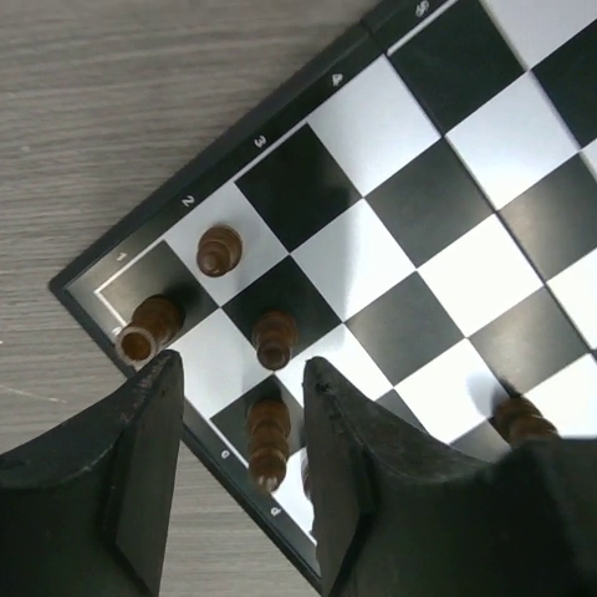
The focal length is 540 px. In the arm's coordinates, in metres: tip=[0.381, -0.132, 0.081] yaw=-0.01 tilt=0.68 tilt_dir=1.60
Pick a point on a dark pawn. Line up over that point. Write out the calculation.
Dark pawn: pixel (277, 326)
Spot straight below the gripper: (247, 326)
Offset right in the picture ≈ 0.011 m
Offset up in the picture ≈ 0.002 m
Picture right, in the arm's axes = (cos(yaw), sin(yaw)) = (cos(-0.01), sin(-0.01)) = (1.000, -0.010)
Picture up, in the arm's axes = (-sin(yaw), cos(yaw)) = (0.010, 1.000)
Move = offset right * picture right + offset up * picture up = 0.011 * (1.000, -0.010) + 0.002 * (0.010, 1.000) = (0.011, 0.002) m
Goal = tip + move = (0.381, -0.132) + (0.011, 0.002) = (0.392, -0.130) m
Distance to move = sqrt(0.011^2 + 0.002^2) = 0.011 m
Lined up before moving (within 0.02 m)? 0.011 < 0.02, so yes
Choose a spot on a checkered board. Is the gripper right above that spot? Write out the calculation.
Checkered board: pixel (493, 195)
Spot straight below the gripper: (247, 326)
Offset right in the picture ≈ 0.083 m
Offset up in the picture ≈ 0.047 m
Picture right, in the arm's axes = (cos(yaw), sin(yaw)) = (cos(-0.01), sin(-0.01)) = (1.000, -0.010)
Picture up, in the arm's axes = (-sin(yaw), cos(yaw)) = (0.010, 1.000)
Move = offset right * picture right + offset up * picture up = 0.083 * (1.000, -0.010) + 0.047 * (0.010, 1.000) = (0.083, 0.046) m
Goal = tip + move = (0.381, -0.132) + (0.083, 0.046) = (0.464, -0.086) m
Distance to move = sqrt(0.083^2 + 0.046^2) = 0.095 m
Lined up (within 0.02 m)? 0.095 >= 0.02, so no
